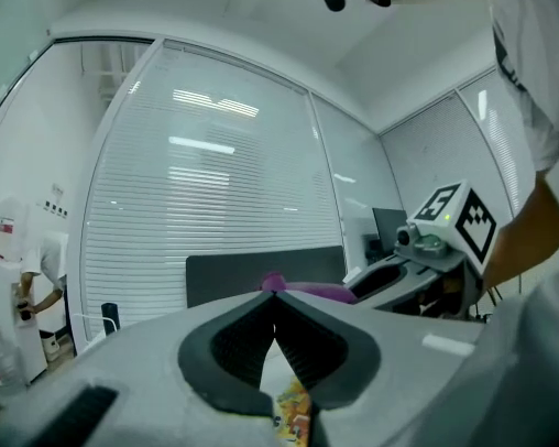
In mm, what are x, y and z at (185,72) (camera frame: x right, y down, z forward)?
(-545, -876, 656)

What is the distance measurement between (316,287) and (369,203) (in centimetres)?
140.3

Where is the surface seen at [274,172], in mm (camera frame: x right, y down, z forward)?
(-25, -270, 845)

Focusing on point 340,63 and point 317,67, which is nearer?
point 317,67

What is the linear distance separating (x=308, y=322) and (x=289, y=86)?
1618mm

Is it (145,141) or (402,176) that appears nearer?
(145,141)

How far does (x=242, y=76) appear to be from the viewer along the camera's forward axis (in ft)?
2.903

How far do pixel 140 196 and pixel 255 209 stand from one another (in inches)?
18.63

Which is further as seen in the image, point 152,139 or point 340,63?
point 340,63

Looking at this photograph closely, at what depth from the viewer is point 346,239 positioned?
102.9 cm

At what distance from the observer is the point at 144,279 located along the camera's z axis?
45.5 centimetres

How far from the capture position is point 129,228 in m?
0.451

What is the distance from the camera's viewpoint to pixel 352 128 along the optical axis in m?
1.532

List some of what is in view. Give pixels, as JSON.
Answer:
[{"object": "cloth", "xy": [313, 289]}]

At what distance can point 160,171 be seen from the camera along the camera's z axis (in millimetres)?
540

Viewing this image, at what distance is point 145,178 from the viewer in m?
0.505

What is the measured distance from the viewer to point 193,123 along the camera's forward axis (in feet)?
2.112

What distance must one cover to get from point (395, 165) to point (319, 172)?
1503 mm
